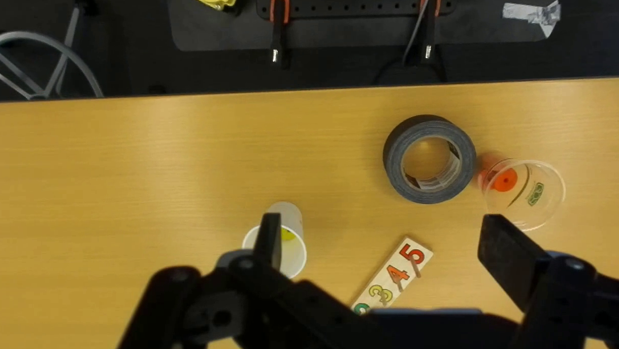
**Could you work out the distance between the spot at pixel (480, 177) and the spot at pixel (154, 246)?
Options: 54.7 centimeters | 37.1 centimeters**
54.7 centimeters

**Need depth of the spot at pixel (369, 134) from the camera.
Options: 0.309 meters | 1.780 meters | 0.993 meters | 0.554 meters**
0.554 meters

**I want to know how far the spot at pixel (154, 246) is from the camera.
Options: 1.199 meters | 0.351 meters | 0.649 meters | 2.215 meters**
0.649 meters

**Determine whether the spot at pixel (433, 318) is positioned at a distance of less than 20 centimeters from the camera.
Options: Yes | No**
Yes

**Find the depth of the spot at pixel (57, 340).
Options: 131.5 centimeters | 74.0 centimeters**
74.0 centimeters

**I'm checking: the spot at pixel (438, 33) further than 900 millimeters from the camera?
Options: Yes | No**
No

